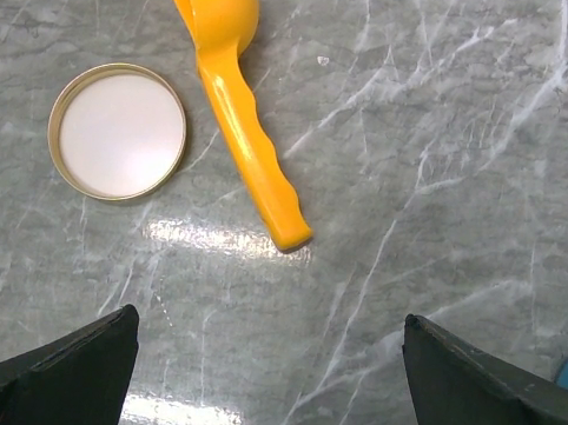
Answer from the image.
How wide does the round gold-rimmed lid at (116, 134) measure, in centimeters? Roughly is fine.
Maybe 9 cm.

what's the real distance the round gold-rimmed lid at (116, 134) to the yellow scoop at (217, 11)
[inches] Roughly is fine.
Roughly 4 in in a straight line.

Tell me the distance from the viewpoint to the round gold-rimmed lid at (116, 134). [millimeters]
287 mm.

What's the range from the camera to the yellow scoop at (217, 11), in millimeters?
Depth: 239 mm.

